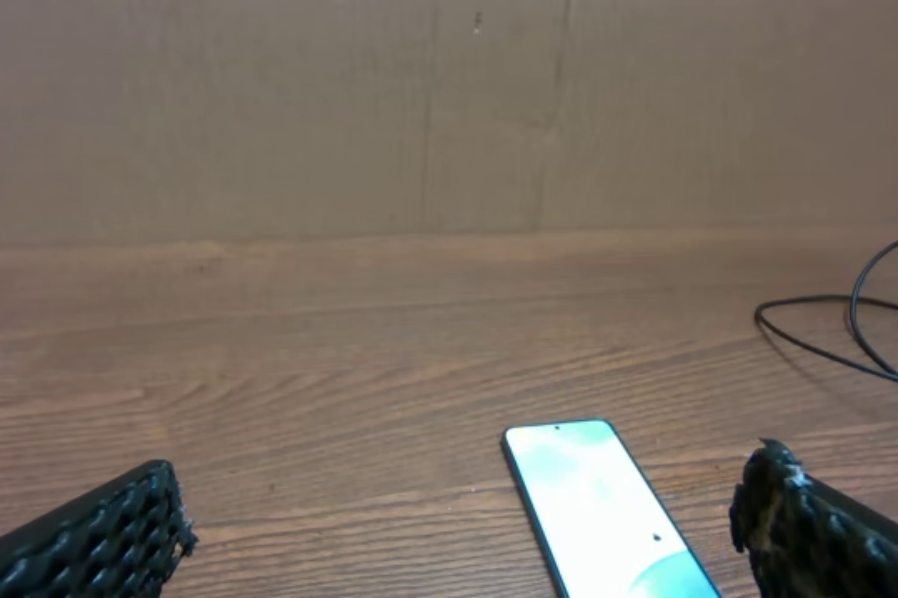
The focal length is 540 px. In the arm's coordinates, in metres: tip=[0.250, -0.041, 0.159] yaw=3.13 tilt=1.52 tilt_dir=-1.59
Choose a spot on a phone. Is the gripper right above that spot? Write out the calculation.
Phone: at (618, 553)
Spot straight below the gripper: below the picture
Offset right in the picture ≈ 0.105 m
Offset up in the picture ≈ 0.111 m
Picture right, in the arm's axes = (cos(yaw), sin(yaw)) = (cos(3.13), sin(3.13)) = (-1.000, 0.012)
Picture up, in the arm's axes = (-sin(yaw), cos(yaw)) = (-0.012, -1.000)
Move = offset right · picture right + offset up · picture up = 0.105 · (-1.000, 0.012) + 0.111 · (-0.012, -1.000) = (-0.106, -0.110) m
New position = tip + move = (0.250, -0.041) + (-0.106, -0.110) = (0.144, -0.151) m
Distance to move = √((-0.106)² + (-0.110)²) = 0.153 m
Lined up (within 0.02 m)? 0.153 ≥ 0.02, so no
